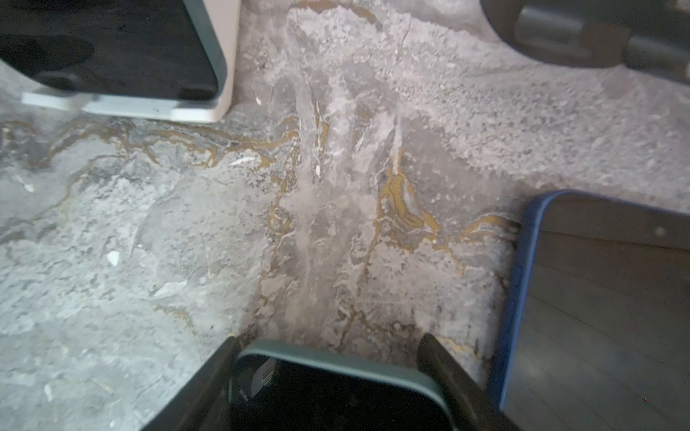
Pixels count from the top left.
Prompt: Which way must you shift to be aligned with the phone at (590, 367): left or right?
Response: right

